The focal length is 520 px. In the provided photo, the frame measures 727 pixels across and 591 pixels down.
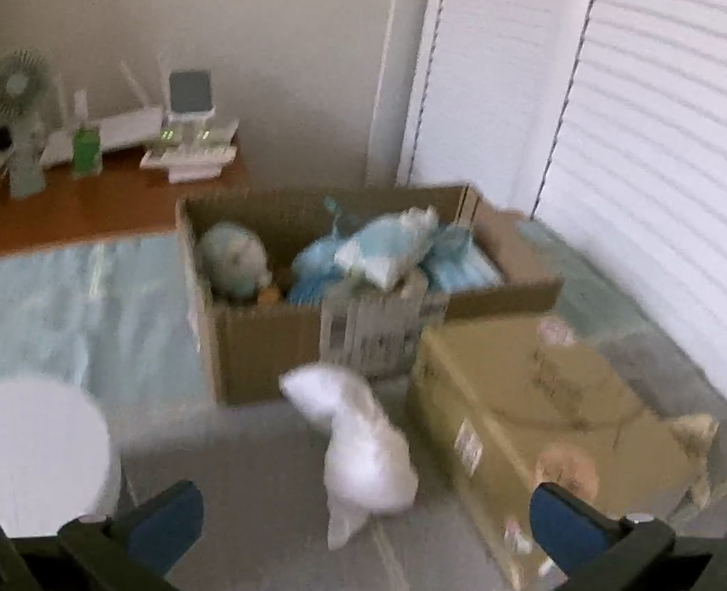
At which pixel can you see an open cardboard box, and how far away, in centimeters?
[262,343], 25.7 centimeters

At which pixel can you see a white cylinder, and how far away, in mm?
[5,461], 153 mm

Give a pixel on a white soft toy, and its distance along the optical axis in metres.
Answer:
(363, 454), 0.225 metres

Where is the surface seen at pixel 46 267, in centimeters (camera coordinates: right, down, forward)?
(-26.4, -3.2, 37.6)

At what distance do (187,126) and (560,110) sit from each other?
517 mm

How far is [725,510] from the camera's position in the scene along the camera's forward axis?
0.25m

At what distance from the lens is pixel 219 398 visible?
27.3 cm

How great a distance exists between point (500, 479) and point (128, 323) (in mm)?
259

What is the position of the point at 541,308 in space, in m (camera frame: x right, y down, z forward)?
(0.115, 0.007, 0.322)

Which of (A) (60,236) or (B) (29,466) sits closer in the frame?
(B) (29,466)

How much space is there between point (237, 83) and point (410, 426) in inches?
31.27

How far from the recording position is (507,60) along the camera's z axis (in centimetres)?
66.7

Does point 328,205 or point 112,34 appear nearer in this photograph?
point 328,205

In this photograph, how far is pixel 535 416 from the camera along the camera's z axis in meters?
0.22

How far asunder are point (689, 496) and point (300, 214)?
0.33 m

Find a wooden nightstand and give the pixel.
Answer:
[96, 204]

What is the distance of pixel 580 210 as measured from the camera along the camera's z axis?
0.52 meters

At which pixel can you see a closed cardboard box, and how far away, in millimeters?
(547,426), 213 millimeters

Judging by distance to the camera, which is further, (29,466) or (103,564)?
(29,466)

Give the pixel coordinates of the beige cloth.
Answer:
(696, 447)

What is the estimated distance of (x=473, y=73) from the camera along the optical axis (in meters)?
0.76

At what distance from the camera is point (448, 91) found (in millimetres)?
838

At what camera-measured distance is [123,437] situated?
0.25m
